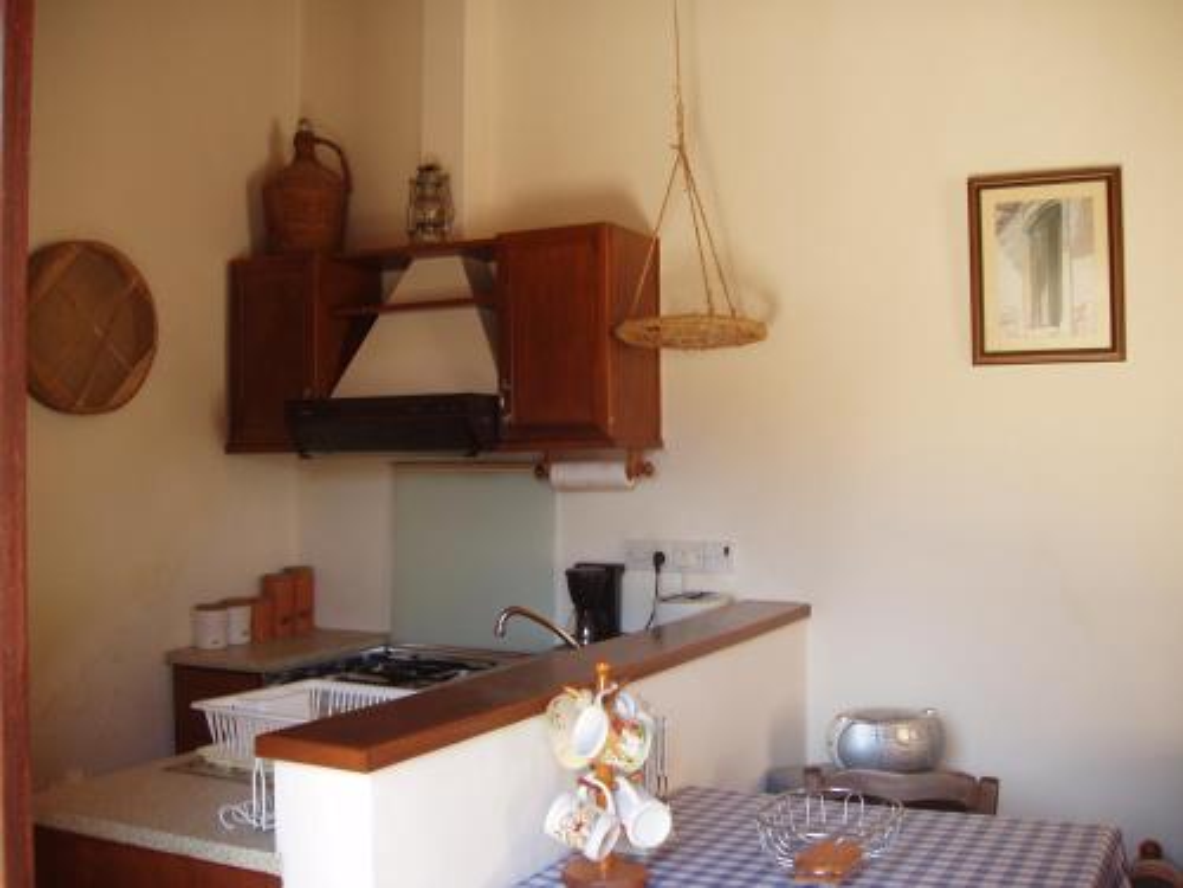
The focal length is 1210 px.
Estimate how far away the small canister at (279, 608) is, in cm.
419.9
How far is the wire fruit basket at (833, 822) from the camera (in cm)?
229.3
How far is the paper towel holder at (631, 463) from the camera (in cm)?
382.2
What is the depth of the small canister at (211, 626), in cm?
393.2
